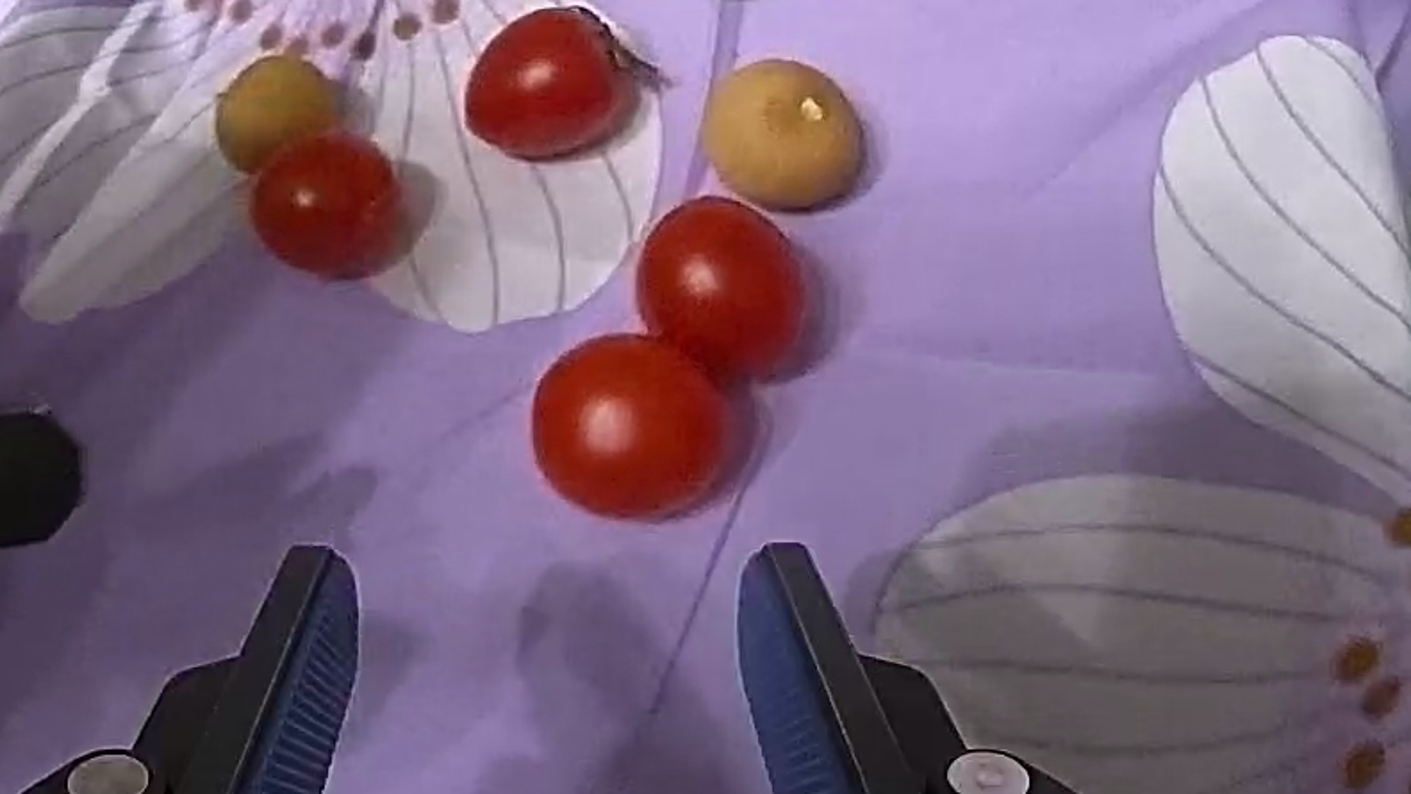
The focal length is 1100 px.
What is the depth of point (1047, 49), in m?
0.185
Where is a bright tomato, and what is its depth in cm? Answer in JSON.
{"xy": [627, 414], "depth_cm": 15.7}
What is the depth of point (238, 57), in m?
0.245
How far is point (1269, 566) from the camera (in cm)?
12.3
